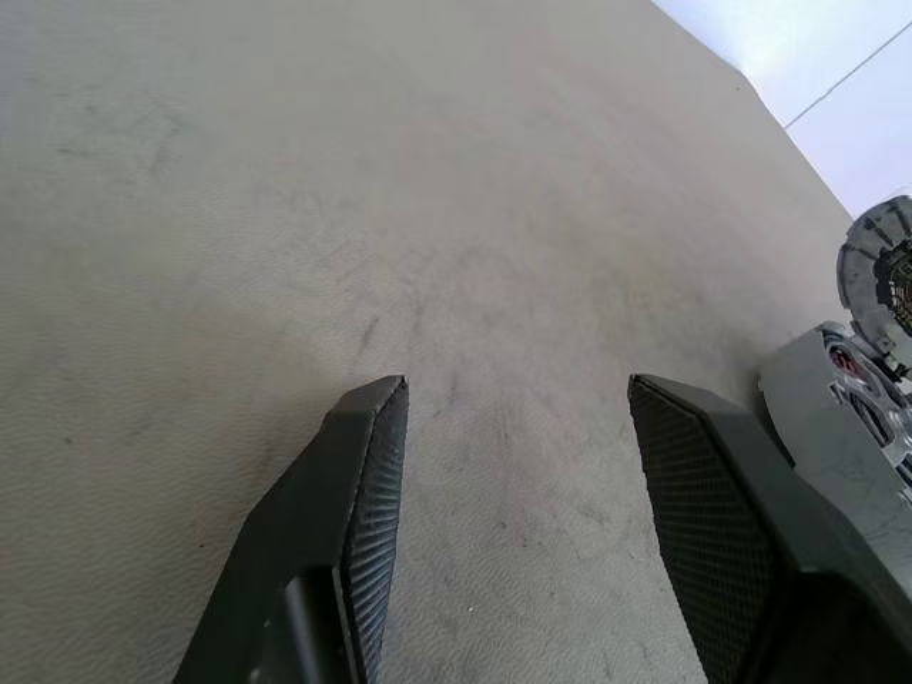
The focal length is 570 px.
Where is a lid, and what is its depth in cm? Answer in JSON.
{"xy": [875, 255], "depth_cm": 16.9}
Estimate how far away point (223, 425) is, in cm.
8.1
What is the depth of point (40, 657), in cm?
6.0
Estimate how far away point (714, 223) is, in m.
0.254
